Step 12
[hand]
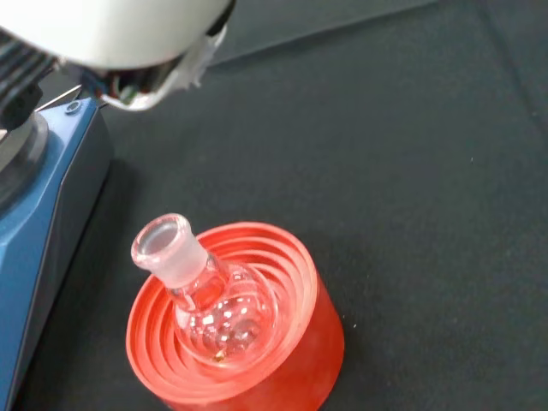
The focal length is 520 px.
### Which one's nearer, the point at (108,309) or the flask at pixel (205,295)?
flask at pixel (205,295)

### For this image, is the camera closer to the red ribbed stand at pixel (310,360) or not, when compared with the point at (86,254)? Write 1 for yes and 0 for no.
1

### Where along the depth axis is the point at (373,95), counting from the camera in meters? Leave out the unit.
0.384

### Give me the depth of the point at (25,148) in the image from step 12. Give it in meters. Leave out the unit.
0.344

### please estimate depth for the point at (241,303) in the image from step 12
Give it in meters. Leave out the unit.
0.239

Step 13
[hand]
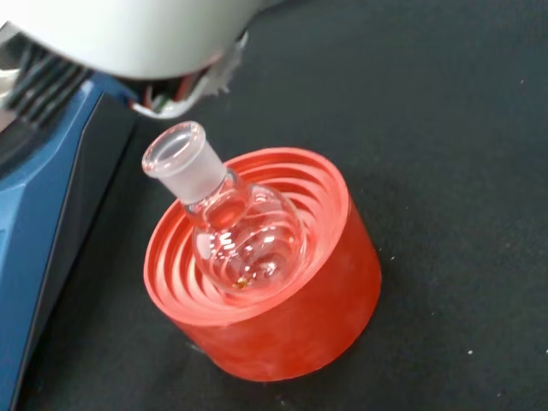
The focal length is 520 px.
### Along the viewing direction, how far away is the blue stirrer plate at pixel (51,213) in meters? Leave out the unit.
0.303

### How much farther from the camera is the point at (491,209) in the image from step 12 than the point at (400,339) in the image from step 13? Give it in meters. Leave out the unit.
0.073

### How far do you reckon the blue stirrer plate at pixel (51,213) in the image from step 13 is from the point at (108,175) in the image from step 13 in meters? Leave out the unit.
0.071

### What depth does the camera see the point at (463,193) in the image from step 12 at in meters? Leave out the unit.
0.296

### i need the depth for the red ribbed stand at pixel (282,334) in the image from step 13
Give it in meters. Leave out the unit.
0.196

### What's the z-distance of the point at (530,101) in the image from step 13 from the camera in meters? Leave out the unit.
0.268

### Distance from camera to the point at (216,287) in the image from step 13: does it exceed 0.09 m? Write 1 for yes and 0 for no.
1

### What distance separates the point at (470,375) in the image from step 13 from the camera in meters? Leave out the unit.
0.190

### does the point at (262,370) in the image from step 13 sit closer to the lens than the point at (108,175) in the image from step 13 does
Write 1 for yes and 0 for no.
1

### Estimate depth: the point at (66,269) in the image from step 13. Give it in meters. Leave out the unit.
0.315

